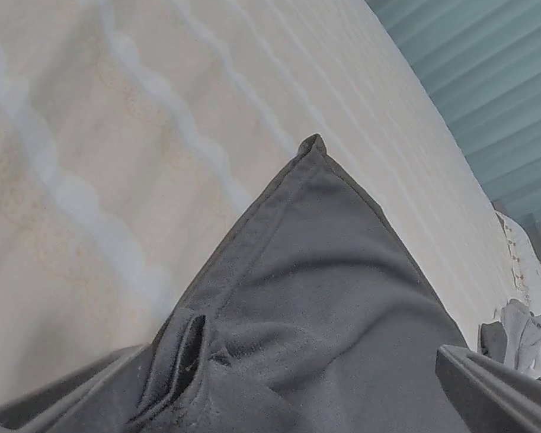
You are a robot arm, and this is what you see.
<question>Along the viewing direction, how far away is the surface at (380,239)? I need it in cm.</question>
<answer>25.9cm</answer>
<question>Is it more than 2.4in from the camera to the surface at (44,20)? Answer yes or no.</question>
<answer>yes</answer>
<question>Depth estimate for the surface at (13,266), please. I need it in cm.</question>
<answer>8.8cm</answer>
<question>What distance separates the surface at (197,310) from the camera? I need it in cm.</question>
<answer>12.8cm</answer>
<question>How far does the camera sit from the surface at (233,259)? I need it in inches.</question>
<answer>6.1in</answer>
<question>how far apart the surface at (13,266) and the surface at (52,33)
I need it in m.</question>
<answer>0.117m</answer>
